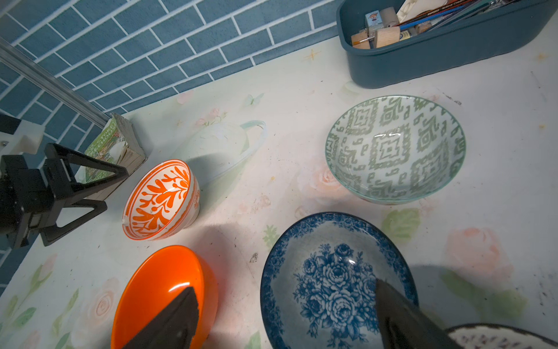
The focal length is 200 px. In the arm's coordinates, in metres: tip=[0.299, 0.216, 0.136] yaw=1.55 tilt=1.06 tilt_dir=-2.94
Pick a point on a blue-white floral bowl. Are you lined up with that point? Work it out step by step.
Blue-white floral bowl: pixel (329, 272)
Going straight down, the gripper lands at: (327, 302)
Error right in the picture ≈ 0.005 m
Error up in the picture ≈ 0.024 m
Picture right, in the arm's axes = (cos(yaw), sin(yaw)) = (cos(1.55), sin(1.55)) = (0.021, 1.000)
Picture up, in the arm's axes = (-sin(yaw), cos(yaw)) = (-1.000, 0.021)
Move = error right · picture right + error up · picture up = 0.005 · (0.021, 1.000) + 0.024 · (-1.000, 0.021) = (-0.024, 0.006) m
Goal = tip + move = (0.299, 0.216) + (-0.024, 0.006) = (0.275, 0.222) m
Length of the move = √((-0.024)² + 0.006²) = 0.025 m
Lined up (within 0.02 m)? 0.025 ≥ 0.02, so no
